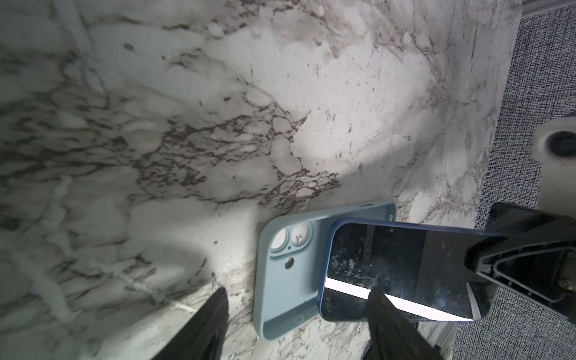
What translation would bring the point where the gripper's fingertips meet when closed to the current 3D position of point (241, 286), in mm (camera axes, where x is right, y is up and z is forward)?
(-30, -4, 22)

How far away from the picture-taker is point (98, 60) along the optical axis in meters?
0.066

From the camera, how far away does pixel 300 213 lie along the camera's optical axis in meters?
0.134

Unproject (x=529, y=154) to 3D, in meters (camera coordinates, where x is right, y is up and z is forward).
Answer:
(0.561, 0.068, 0.482)

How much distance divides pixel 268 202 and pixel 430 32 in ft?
0.743

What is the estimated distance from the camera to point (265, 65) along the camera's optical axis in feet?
0.333

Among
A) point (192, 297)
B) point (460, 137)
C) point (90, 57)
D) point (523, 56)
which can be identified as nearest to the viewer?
point (90, 57)

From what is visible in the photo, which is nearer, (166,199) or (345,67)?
(166,199)

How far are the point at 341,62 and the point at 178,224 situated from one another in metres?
0.131

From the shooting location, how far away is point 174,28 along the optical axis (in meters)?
0.077

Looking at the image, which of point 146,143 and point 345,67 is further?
point 345,67

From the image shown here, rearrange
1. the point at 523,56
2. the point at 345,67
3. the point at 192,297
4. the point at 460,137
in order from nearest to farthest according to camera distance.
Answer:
the point at 192,297
the point at 345,67
the point at 460,137
the point at 523,56

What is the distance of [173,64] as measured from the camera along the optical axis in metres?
0.078

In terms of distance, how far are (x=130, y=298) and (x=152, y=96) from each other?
0.077m

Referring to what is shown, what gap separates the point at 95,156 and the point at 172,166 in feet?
0.076

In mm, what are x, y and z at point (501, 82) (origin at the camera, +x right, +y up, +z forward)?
(434, 203, 424)

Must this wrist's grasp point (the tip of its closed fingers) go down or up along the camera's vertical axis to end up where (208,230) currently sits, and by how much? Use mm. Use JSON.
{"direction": "up", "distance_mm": 30}

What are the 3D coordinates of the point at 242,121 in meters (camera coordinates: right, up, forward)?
(-0.026, 0.029, 0.099)

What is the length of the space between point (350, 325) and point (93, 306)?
0.203 m

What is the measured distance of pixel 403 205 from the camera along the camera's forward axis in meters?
0.232

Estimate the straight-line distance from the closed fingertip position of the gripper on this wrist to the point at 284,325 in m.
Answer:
0.059

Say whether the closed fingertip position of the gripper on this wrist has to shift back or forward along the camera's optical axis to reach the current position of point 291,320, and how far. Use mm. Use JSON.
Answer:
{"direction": "forward", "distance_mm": 48}

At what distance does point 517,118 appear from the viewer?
494 millimetres

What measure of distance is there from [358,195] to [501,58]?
0.474 metres

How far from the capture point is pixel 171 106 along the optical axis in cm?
8.0

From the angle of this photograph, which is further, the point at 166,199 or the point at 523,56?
the point at 523,56

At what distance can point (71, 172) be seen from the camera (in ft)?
0.219
